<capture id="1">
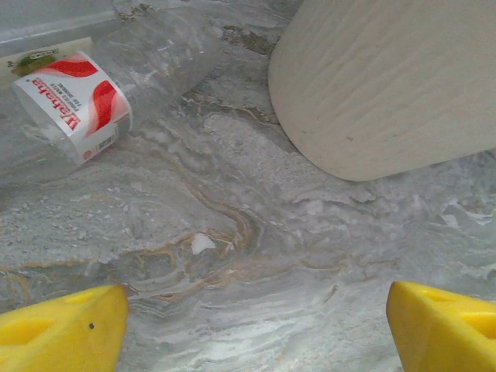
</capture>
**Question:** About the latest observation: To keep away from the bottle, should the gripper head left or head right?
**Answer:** right

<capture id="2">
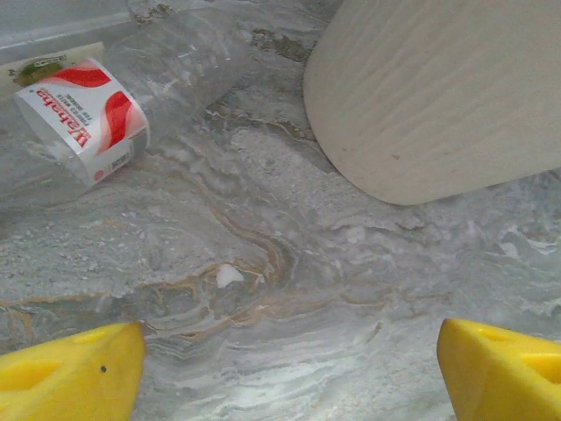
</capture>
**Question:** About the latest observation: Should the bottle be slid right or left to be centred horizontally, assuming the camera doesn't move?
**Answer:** right

